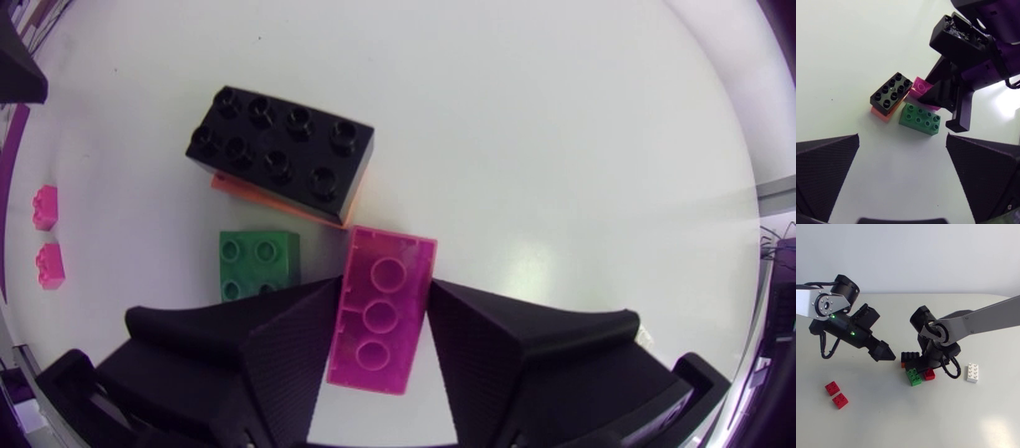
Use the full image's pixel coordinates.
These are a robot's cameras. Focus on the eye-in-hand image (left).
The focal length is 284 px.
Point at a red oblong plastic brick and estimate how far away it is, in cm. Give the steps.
Location: (378, 316)
Endpoints: (339, 304), (424, 319)
Span in the image = sqrt((424 - 339)**2 + (319 - 304)**2) = 86 px
Real span ~ 4.0 cm
Distance = focal length * real span / span in the image = 284 * 4.0 / 86 = 13.2 cm
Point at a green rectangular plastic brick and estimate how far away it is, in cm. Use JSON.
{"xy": [259, 253], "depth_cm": 10.1}
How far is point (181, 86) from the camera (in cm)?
12.9
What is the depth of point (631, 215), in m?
0.13
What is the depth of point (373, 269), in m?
0.12
